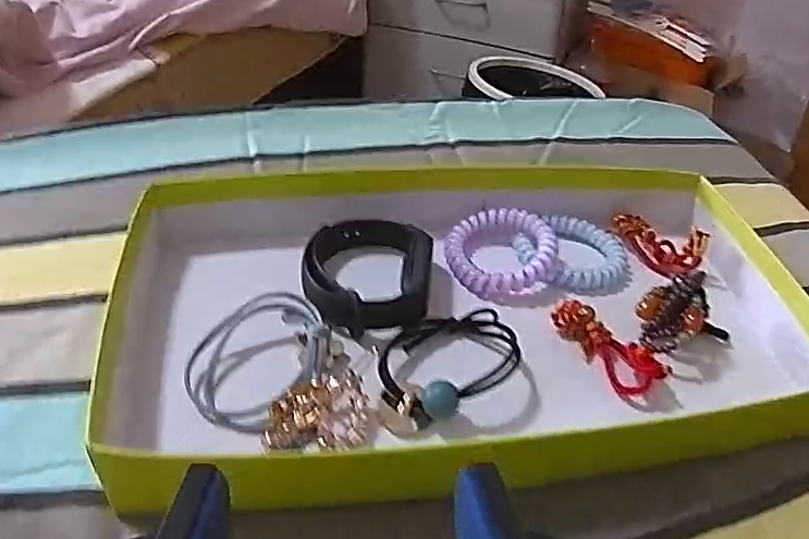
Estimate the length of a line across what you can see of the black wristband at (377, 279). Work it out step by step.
Physical span ≈ 4.9 cm
Endpoints: (302, 279), (428, 279)
Span in pixels = 428 - 302 = 126 px
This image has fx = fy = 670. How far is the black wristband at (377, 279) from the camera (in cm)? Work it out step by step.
Depth = focal length * physical span / span in pixels = 670 * 4.9 / 126 = 26.1 cm
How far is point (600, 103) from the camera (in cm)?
42.9
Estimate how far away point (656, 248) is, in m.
0.301
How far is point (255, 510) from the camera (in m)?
0.202
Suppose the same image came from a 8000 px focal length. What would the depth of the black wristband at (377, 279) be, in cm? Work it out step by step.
Depth = focal length * physical span / span in pixels = 8000 * 4.9 / 126 = 311.1 cm
